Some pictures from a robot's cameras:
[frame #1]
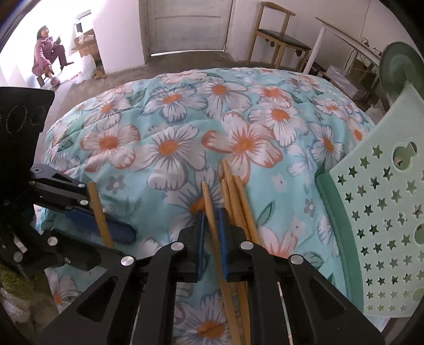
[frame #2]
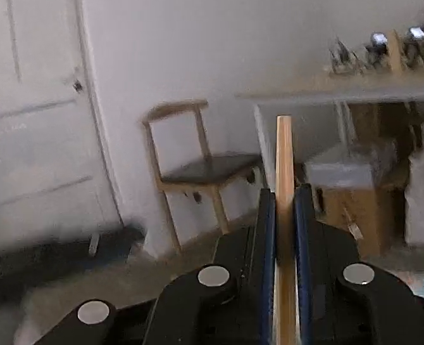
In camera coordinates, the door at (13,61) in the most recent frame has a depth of 65.3 inches.
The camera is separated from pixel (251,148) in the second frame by 87.1 inches.
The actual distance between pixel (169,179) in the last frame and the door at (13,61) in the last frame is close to 37.4 inches.
